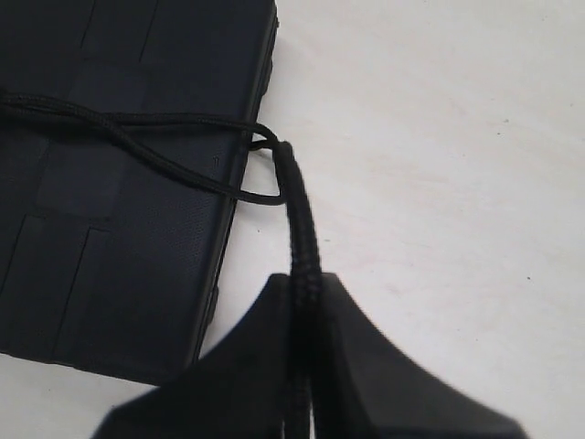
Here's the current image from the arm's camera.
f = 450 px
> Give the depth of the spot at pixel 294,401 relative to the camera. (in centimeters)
11.5
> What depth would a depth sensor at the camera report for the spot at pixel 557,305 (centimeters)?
34.5
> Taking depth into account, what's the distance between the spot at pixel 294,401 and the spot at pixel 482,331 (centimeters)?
26.7
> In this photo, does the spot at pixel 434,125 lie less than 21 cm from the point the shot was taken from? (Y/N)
N.
